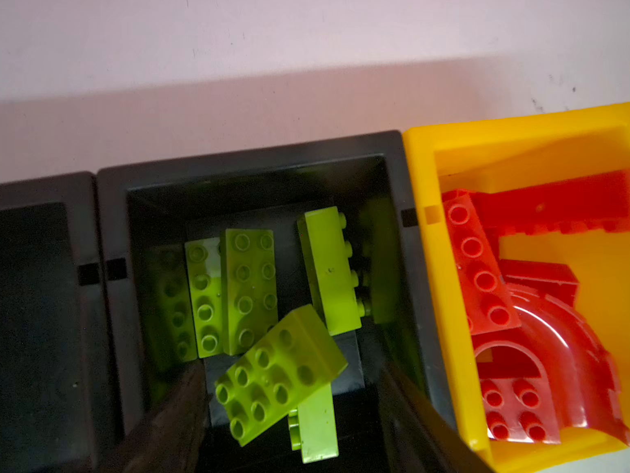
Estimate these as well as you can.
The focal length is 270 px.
From the middle of the image, which direction, left or right, should a sideways sweep go so that it meets the yellow bin near (522, 152) on its way to the border?
A: left
B: right
-> B
To get rid of the part of the yellow bin near (522, 152) with a single half-width crop, which side should I cut away, left or right?
A: left
B: right
-> B
